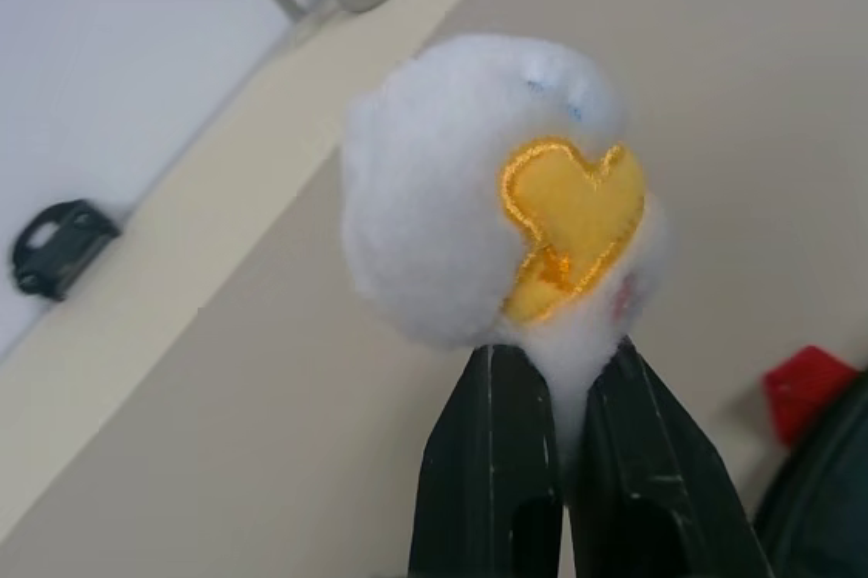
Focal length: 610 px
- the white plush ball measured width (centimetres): 4.7
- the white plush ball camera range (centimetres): 7.6
